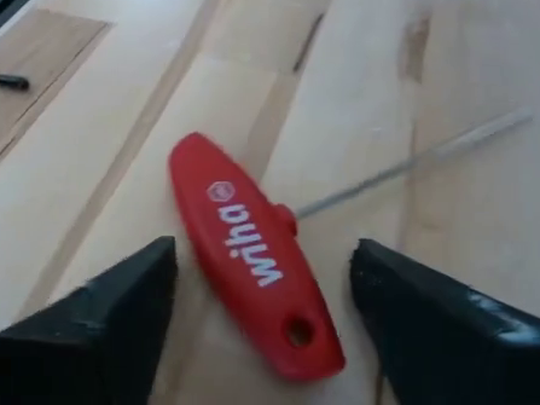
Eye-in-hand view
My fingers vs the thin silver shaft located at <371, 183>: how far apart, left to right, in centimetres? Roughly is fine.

3 right

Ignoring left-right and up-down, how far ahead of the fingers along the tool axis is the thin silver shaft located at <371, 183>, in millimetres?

5

